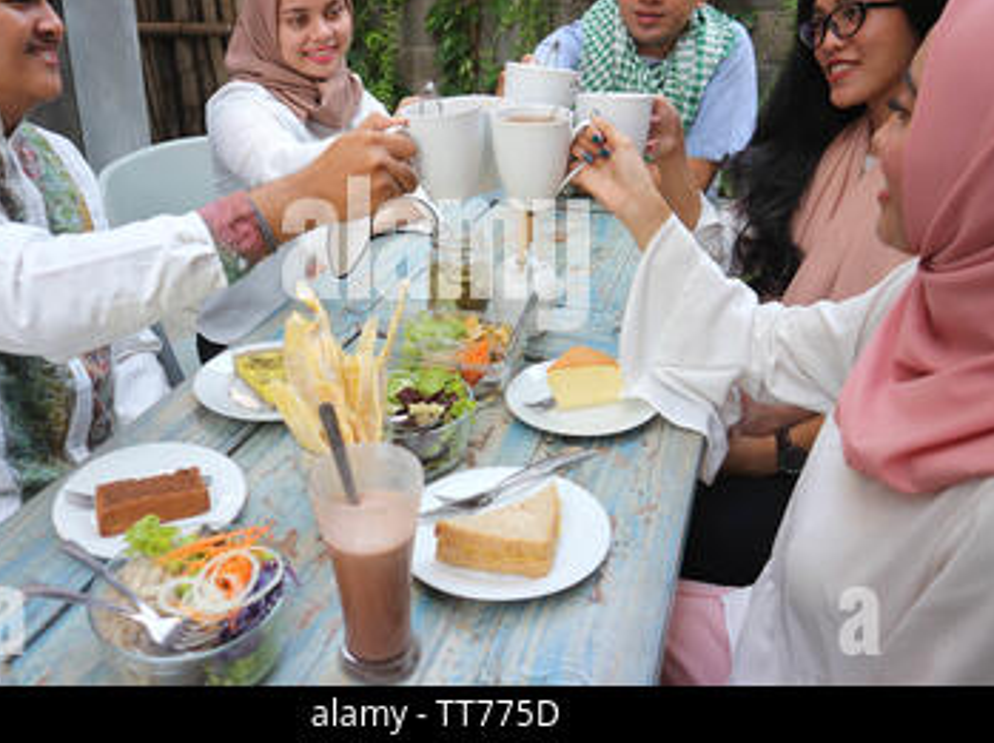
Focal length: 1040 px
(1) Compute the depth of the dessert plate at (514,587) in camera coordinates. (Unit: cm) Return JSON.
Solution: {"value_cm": 80.9}
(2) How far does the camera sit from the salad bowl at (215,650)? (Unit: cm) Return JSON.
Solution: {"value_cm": 70.7}
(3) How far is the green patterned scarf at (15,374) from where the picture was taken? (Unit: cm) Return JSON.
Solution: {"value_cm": 115.3}
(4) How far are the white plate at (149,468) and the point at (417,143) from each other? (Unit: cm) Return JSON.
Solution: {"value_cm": 38.8}
